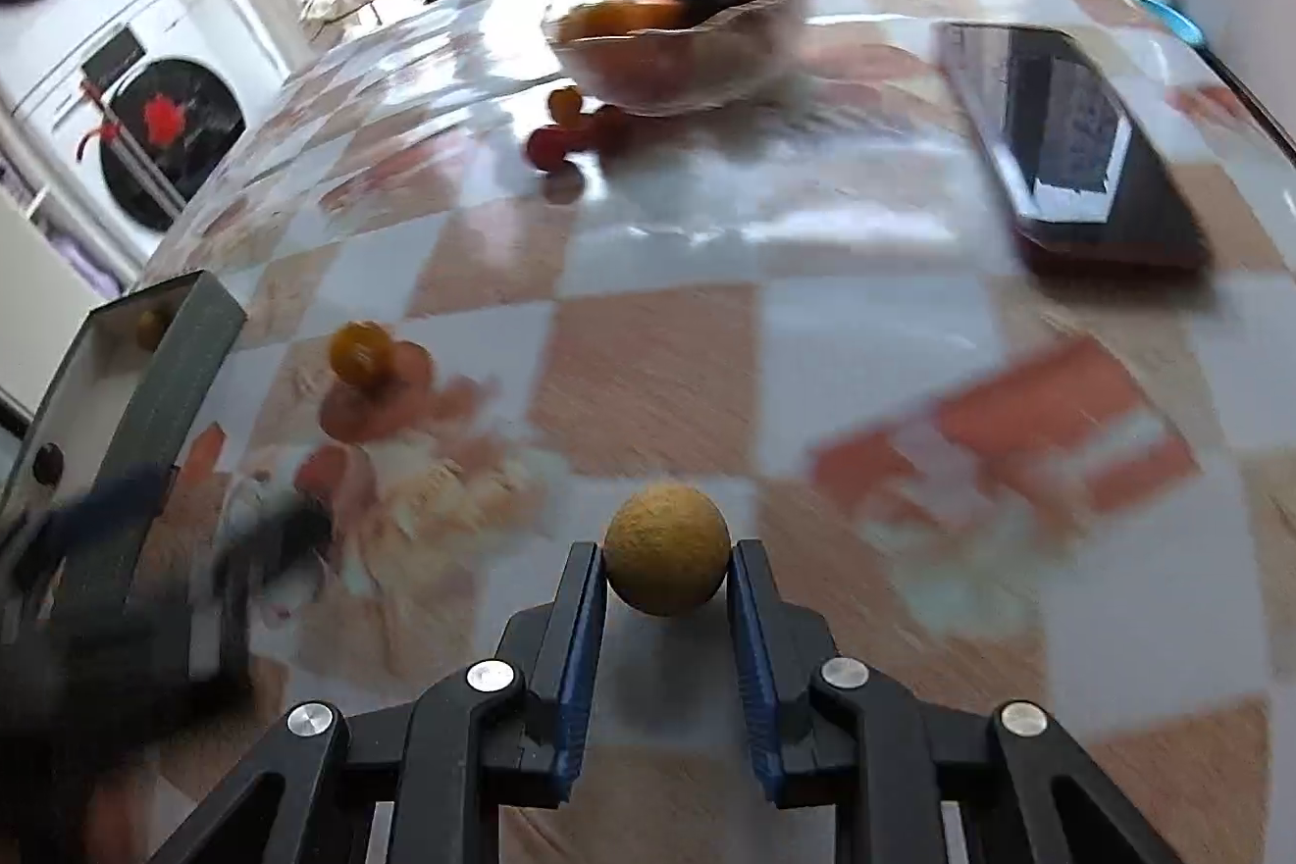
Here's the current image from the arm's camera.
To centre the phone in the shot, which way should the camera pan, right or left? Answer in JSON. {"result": "right"}
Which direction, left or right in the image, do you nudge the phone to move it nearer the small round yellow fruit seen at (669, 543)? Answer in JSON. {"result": "left"}
